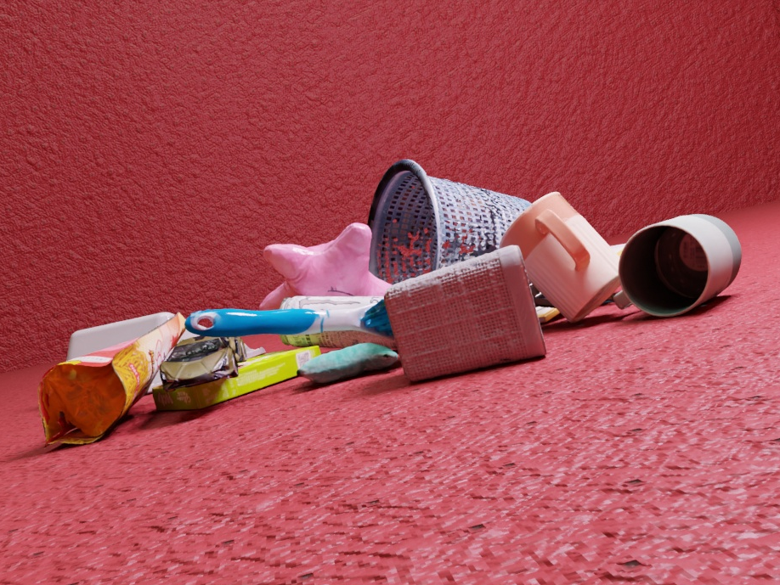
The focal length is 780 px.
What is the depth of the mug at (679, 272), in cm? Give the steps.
Edge pixels: (618, 264), (740, 264)
Physical span ≈ 11.3 cm
Span in the image = 740 - 618 = 122 px
Depth = focal length × physical span / span in the image = 780 × 11.3 / 122 = 72.2 cm
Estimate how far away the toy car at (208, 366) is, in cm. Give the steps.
Edge pixels: (159, 368), (245, 351)
Physical span ≈ 8.5 cm
Span in the image = √((245 - 159)² + (368 - 351)²) = 88 px
Depth = focal length × physical span / span in the image = 780 × 8.5 / 88 = 75.3 cm
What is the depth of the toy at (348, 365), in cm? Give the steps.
Edge pixels: (300, 375), (394, 351)
Physical span ≈ 9.2 cm
Span in the image = √((394 - 300)² + (375 - 351)²) = 97 px
Depth = focal length × physical span / span in the image = 780 × 9.2 / 97 = 74.0 cm
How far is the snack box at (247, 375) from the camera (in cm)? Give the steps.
Edge pixels: (155, 405), (321, 352)
Physical span ≈ 18.2 cm
Span in the image = √((321 - 155)² + (405 - 352)²) = 174 px
Depth = focal length × physical span / span in the image = 780 × 18.2 / 174 = 81.6 cm
